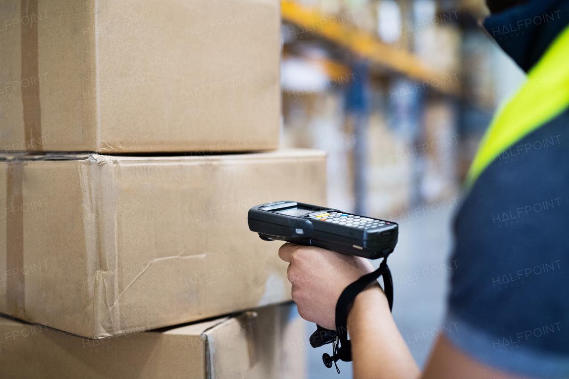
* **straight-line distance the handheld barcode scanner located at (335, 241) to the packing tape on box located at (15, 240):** 40.8 centimeters
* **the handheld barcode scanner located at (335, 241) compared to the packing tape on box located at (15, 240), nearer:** The handheld barcode scanner
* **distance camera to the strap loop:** 62.8 centimeters
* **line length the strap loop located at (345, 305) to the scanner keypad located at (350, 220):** 9.5 centimeters
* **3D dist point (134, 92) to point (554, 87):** 45.3 centimeters
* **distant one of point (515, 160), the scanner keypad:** The scanner keypad
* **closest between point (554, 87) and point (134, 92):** Point (554, 87)
